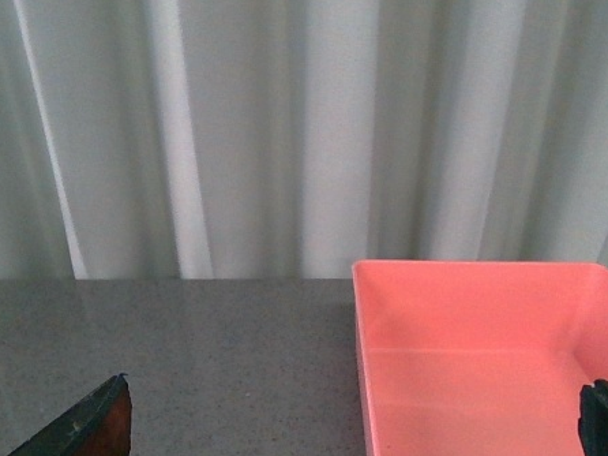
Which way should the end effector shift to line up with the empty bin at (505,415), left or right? right
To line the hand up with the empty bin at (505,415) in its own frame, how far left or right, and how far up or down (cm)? right by 17.9, down by 29.3
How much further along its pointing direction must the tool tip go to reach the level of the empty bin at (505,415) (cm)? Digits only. 28.8
